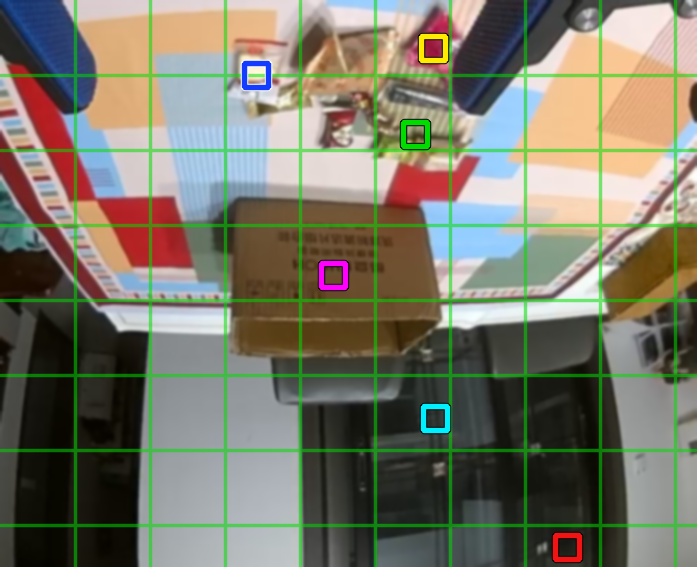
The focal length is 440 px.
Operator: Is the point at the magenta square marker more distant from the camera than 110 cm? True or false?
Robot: false
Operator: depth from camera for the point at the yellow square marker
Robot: 31 cm from the camera.
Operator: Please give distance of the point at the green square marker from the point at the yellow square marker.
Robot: My estimate is 12 cm.
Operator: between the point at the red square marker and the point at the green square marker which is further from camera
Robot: The point at the red square marker is the farther one.
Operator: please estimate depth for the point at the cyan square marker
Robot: Its depth is about 180 cm.
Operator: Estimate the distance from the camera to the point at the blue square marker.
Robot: It's roughly 32 cm from the lens.
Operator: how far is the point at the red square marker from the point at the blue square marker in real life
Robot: About 230 cm apart.
